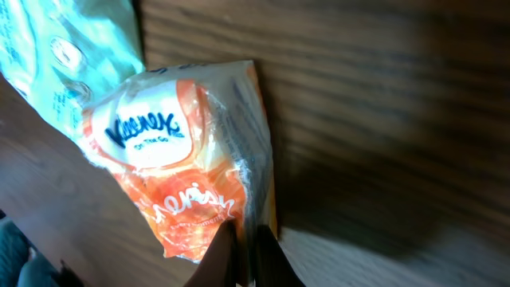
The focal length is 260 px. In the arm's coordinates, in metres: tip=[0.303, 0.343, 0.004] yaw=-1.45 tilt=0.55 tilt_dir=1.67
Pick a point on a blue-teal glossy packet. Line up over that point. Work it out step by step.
Blue-teal glossy packet: at (72, 51)
Going straight down, the gripper lands at: (269, 217)
Gap right in the image ≈ -0.075 m
Gap up in the image ≈ 0.062 m
Image right, in the arm's axes = (cos(yaw), sin(yaw)) = (cos(-1.45), sin(-1.45)) = (0.121, -0.993)
Image up, in the arm's axes = (-sin(yaw), cos(yaw)) = (0.993, 0.121)
Move = gap right × image right + gap up × image up = -0.075 × (0.121, -0.993) + 0.062 × (0.993, 0.121) = (0.052, 0.082) m
Goal = tip + move = (0.303, 0.343) + (0.052, 0.082) = (0.355, 0.425) m
Distance to move = √(0.052² + 0.082²) = 0.097 m
Lined up already (within 0.02 m)? 0.097 ≥ 0.02, so no
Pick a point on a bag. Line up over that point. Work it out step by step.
Bag: at (176, 135)
Going straight down, the gripper lands at: (269, 217)
Gap right in the image ≈ -0.016 m
Gap up in the image ≈ 0.042 m
Image right, in the arm's axes = (cos(yaw), sin(yaw)) = (cos(-1.45), sin(-1.45)) = (0.121, -0.993)
Image up, in the arm's axes = (-sin(yaw), cos(yaw)) = (0.993, 0.121)
Move = gap right × image right + gap up × image up = -0.016 × (0.121, -0.993) + 0.042 × (0.993, 0.121) = (0.040, 0.021) m
Goal = tip + move = (0.303, 0.343) + (0.040, 0.021) = (0.343, 0.364) m
Distance to move = √(0.040² + 0.021²) = 0.045 m
Lined up already (within 0.02 m)? 0.045 ≥ 0.02, so no
